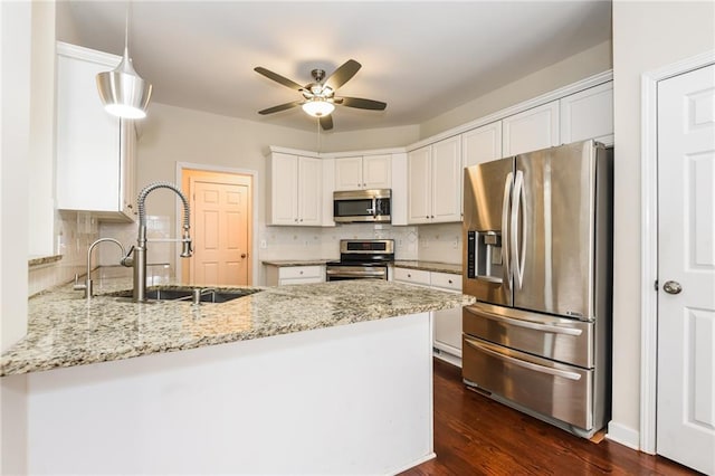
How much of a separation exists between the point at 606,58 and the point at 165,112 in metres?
4.12

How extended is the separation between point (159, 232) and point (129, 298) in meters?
2.42

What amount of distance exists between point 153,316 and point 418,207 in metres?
3.19

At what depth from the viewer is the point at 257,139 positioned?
14.4ft

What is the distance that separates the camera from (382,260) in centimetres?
425

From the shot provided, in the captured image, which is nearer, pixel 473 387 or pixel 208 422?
pixel 208 422

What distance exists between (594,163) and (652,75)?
1.67ft

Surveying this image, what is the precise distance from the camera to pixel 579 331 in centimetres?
203

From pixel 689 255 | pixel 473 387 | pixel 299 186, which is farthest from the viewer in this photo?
pixel 299 186

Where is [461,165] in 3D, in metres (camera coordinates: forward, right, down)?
(3.43, 1.02, -0.70)

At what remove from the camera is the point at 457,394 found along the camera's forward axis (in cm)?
260

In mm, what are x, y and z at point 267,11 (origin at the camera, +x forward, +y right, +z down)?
(2281, -583, -1466)

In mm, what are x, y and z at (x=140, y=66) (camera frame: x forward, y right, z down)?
(2984, -1842, -1454)

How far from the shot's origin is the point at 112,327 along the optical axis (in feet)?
3.34

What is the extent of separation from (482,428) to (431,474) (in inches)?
23.9

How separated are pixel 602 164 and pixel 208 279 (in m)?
4.30

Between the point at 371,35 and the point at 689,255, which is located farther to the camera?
the point at 371,35

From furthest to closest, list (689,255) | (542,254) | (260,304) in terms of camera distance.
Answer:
(542,254) > (689,255) > (260,304)

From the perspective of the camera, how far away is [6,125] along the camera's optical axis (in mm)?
831

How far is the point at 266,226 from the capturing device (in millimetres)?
4418

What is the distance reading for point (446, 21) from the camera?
2391 mm

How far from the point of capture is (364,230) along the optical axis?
15.2 ft
